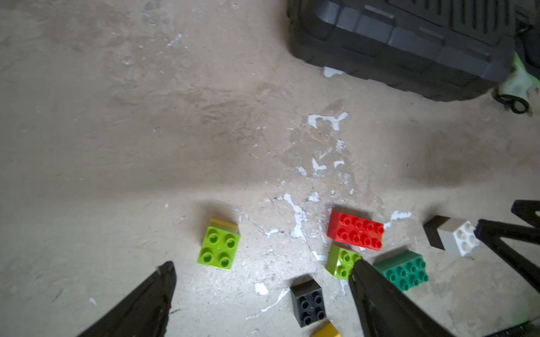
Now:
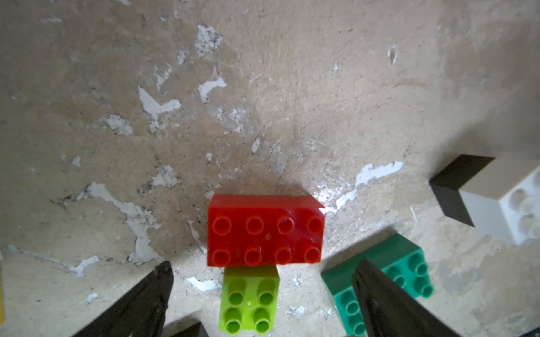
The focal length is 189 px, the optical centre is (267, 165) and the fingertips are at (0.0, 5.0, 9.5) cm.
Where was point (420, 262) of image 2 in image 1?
[421, 261]
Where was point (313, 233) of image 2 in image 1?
[380, 234]
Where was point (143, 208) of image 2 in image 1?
[302, 209]
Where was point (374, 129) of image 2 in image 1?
[399, 194]
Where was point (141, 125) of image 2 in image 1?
[310, 173]
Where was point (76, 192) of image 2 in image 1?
[278, 196]
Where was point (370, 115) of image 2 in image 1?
[398, 188]
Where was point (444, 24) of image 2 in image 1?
[427, 157]
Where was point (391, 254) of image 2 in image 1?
[408, 257]
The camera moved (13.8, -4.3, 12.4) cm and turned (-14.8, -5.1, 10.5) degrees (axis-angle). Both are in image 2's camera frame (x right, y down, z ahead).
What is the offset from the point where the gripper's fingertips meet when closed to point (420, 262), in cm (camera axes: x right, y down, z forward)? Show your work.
Match in image 1: (421, 261)
Lens distortion: small, but non-square pixels can throw off triangulation
Estimated depth ~ 11.6 cm
Right of the camera ~ 9.4 cm
Down from the camera ~ 5.6 cm
Offset = (right, down, depth) - fingertips = (9.4, 5.6, 11.6) - (0.0, 5.0, 9.5) = (9.4, 0.6, 2.1) cm
Between the fingers? no
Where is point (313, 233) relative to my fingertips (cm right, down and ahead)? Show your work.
Match in image 1: (380, 234)
Lens distortion: small
Without the rotation = (380, 234) rotated by (14.8, 5.1, -10.5) degrees = (405, 162)
Disparity in x = 405 - 313 = 92 px
Pixels from centre = 405 - 267 = 138 px
Depth = (focal length * move right - pixels from centre * move ahead) / disparity = (189 * 13.8 - 138 * 12.4) / 92 = (2608.2 - 1711.2) / 92 = 897 / 92 = 9.8 cm
Right of the camera ~ 2.4 cm
Down from the camera ~ 3.3 cm
Offset = (right, down, depth) - fingertips = (2.4, 3.3, 9.8) - (0.0, 5.0, 9.5) = (2.4, -1.7, 0.3) cm
Between the fingers? maybe
